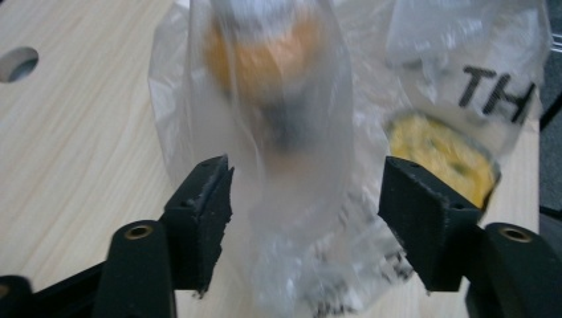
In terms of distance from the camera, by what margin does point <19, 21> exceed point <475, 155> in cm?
By about 13.2 centimetres.
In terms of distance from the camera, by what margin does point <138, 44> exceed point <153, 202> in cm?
By about 7.3 centimetres.
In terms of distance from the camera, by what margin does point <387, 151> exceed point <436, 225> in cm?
By about 15.9 centimetres.
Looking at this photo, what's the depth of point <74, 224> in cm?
Around 23.8 centimetres.
